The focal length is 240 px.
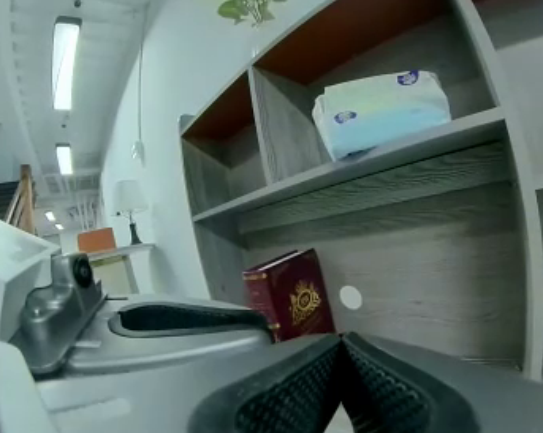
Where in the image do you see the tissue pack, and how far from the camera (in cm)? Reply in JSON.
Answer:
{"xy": [380, 116], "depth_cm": 21.7}

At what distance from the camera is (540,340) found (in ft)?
0.368

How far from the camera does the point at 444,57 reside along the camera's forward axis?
247 millimetres

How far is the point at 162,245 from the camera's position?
4.341ft

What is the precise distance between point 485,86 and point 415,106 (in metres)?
0.147

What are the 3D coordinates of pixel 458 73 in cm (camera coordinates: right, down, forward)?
(24.6, -20.9, 23.7)

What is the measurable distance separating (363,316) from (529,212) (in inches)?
14.00

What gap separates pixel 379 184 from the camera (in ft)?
1.133

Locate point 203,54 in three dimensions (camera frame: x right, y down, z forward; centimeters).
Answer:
(-27.0, -56.8, 78.9)

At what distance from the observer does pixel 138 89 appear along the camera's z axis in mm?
1526

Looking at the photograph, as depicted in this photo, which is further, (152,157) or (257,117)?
(152,157)

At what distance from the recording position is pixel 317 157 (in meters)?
0.440

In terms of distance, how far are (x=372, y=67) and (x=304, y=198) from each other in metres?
0.271

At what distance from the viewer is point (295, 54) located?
353mm

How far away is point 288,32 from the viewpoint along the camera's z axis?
30.3 centimetres

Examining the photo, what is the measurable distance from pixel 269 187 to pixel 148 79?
1.469 m

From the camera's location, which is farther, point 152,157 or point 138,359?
point 152,157

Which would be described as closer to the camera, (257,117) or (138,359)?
(138,359)
